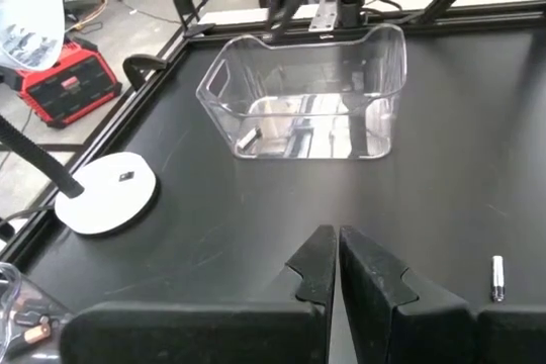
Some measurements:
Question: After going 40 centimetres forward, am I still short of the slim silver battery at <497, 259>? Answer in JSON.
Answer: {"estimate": false}

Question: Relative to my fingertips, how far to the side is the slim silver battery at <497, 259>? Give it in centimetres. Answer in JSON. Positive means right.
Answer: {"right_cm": 19}

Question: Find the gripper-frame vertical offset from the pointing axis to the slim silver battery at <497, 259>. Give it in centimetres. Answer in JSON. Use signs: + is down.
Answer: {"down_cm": 13}

